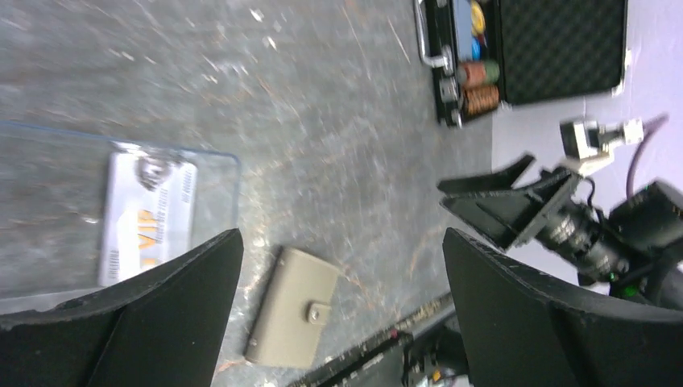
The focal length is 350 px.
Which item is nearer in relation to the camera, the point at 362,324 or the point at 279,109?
the point at 279,109

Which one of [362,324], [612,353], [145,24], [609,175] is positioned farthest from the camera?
[609,175]

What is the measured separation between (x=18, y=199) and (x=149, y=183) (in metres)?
0.068

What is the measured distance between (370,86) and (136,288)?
385mm

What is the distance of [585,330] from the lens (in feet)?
0.203

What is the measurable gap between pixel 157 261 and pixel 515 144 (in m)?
0.731

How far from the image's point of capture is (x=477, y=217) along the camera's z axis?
0.357 m

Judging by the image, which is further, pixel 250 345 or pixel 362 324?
pixel 362 324

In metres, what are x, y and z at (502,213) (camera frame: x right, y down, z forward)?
(0.156, 0.018, 0.350)

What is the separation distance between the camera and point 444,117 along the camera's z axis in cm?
55.2

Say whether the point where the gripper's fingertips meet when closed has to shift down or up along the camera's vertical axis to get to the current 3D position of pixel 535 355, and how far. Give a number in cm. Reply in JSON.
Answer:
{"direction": "down", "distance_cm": 1.8}

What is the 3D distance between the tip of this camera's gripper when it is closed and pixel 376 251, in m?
0.308

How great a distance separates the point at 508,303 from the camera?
0.091 meters

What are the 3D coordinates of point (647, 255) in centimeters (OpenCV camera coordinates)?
(30.0, 6.0, 34.6)

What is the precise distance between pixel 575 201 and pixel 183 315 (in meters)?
0.396

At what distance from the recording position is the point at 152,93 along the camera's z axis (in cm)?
24.4

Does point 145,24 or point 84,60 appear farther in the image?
point 145,24

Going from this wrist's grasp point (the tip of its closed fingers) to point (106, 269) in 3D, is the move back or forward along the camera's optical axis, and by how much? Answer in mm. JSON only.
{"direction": "forward", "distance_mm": 77}

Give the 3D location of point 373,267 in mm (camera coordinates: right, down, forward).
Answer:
(33, 92, 445)

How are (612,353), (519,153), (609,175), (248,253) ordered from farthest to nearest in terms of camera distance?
(519,153)
(609,175)
(248,253)
(612,353)

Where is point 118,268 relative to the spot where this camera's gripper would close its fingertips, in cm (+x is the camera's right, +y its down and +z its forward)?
(-15.1, 3.0, 8.2)

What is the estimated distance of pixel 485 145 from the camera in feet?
2.367

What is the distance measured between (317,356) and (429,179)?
308mm

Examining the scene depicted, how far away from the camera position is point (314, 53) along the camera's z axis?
1.171 ft

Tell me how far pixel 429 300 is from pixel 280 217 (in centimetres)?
33.7

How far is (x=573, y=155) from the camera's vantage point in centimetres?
36.4

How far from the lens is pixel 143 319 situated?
0.249ft
